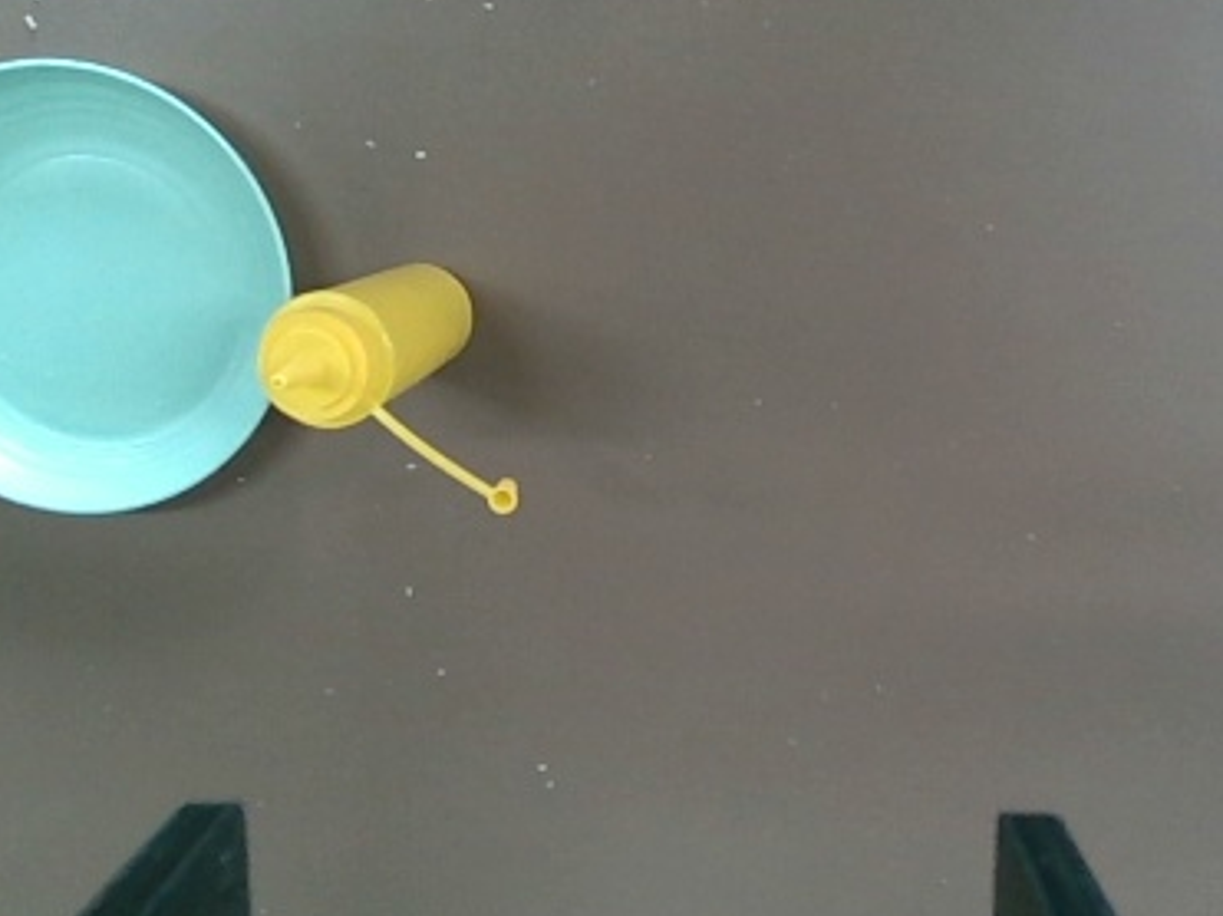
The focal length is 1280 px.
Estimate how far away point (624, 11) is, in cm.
54.9
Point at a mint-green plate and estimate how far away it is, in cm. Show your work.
Position in the image: (60, 258)
Endpoints: (17, 502), (104, 66)
Apparent size = √((104 - 17)² + (502 - 66)²) = 445 px
True size ≈ 19.9 cm
Depth = focal length × true size / apparent size = 1280 × 19.9 / 445 = 57.2 cm
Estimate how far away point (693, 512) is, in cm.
58.9
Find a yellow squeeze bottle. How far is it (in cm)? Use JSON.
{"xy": [360, 341], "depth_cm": 42.9}
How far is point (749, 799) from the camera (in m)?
0.616
